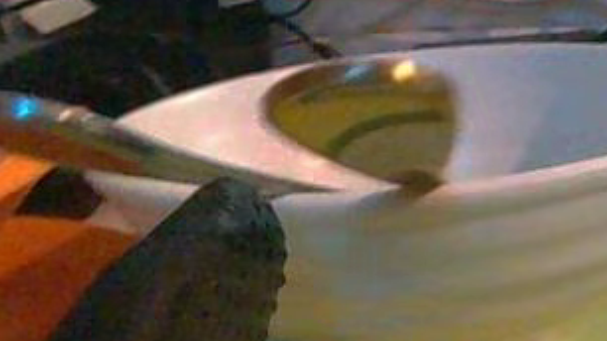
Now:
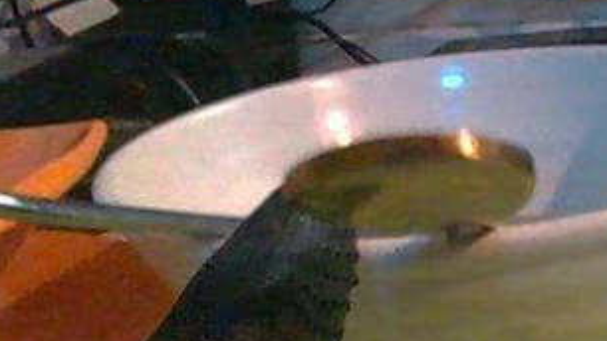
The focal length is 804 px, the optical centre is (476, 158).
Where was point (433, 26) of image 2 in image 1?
[404, 31]
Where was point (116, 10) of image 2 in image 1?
[90, 9]
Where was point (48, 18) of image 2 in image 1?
[21, 16]
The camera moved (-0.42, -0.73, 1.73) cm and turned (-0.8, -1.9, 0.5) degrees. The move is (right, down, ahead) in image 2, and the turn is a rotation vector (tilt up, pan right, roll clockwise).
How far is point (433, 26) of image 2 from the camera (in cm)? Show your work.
Match in image 1: (404, 31)
Lens distortion: small
Without the rotation = (404, 31) rotated by (0.8, 1.9, -0.5) degrees = (430, 20)
Shift in y = 20 − 26 = -6 px, too small to triangulate
Depth by eye ≈ 56.7 cm
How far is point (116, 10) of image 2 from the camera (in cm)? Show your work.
Match in image 1: (90, 9)
Lens distortion: small
Without the rotation = (90, 9) rotated by (0.8, 1.9, -0.5) degrees = (120, 3)
Shift in y = 3 − 10 = -7 px, too small to triangulate
Depth by eye ≈ 53.1 cm
